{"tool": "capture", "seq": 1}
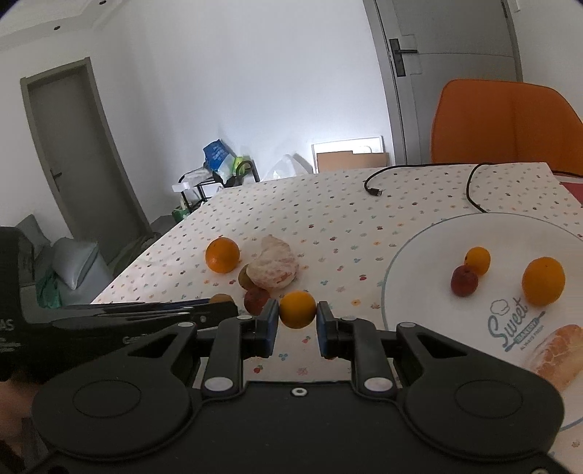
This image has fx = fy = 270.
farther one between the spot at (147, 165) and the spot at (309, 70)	spot at (147, 165)
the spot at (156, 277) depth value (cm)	34.7
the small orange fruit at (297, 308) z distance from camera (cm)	12.6
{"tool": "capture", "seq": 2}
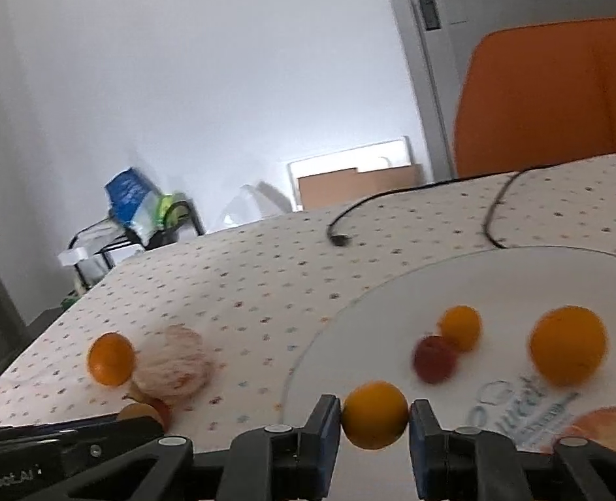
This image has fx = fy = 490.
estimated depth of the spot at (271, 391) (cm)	29.6
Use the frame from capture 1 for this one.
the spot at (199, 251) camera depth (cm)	38.1
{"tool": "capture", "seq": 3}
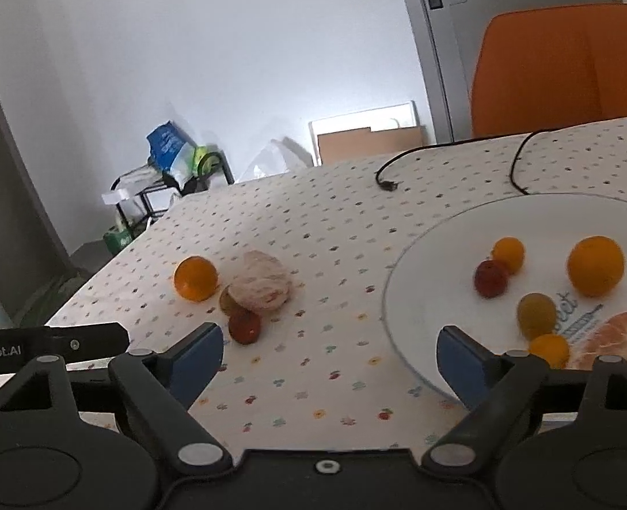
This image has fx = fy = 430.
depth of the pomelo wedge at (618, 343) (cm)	17.9
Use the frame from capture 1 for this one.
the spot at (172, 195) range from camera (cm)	245.1
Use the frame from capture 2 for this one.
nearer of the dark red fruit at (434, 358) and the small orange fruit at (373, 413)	small orange fruit
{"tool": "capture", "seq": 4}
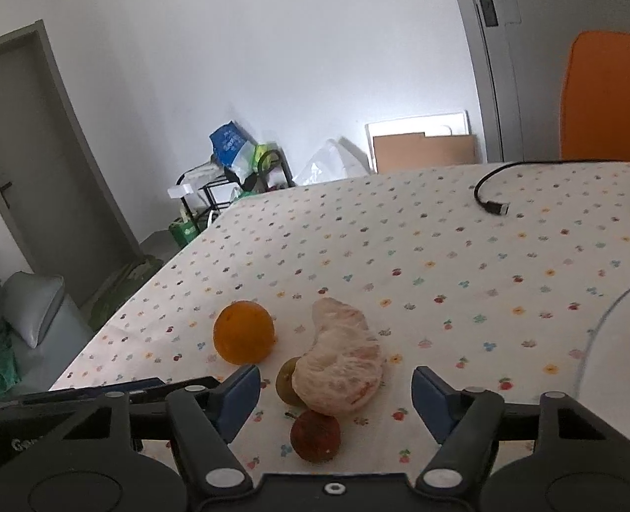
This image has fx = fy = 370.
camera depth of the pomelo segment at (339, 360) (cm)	18.7
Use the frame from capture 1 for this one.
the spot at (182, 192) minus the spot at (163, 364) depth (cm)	198.0
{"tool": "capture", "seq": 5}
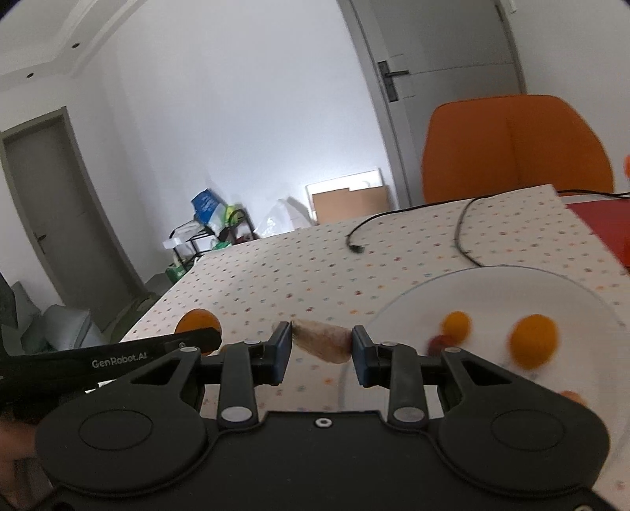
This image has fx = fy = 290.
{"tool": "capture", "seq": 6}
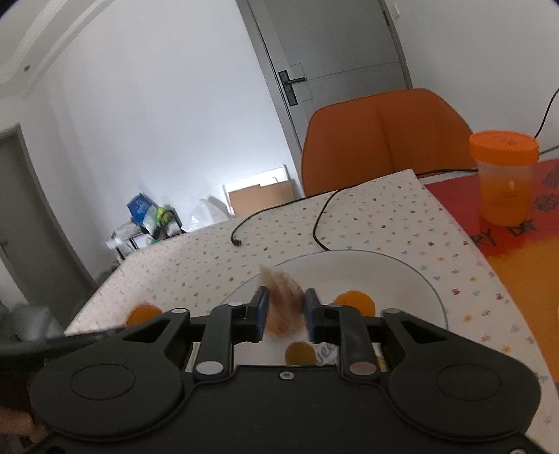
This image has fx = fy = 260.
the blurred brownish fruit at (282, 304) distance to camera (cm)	12.7
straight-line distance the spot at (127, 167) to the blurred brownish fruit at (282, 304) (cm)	219.0
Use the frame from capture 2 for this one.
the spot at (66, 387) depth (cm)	38.9
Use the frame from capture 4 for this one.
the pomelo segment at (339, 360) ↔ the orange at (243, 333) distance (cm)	7.1
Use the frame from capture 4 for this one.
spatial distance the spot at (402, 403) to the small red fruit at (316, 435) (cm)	5.0
